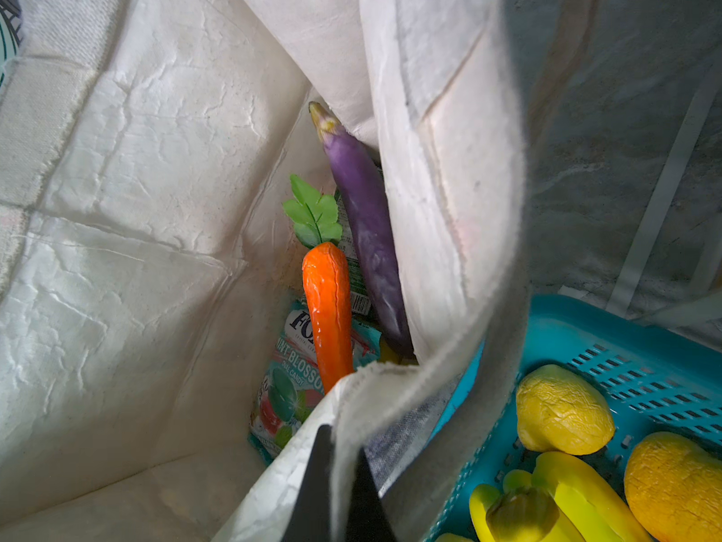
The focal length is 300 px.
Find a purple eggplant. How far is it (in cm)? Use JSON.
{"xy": [355, 172], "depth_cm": 23.1}
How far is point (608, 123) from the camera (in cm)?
27.6
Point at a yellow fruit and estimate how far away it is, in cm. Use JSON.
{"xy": [563, 411], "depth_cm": 20.2}
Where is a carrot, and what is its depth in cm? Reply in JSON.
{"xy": [325, 264], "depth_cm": 23.6}
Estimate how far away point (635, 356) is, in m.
0.160
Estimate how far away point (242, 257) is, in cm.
25.6
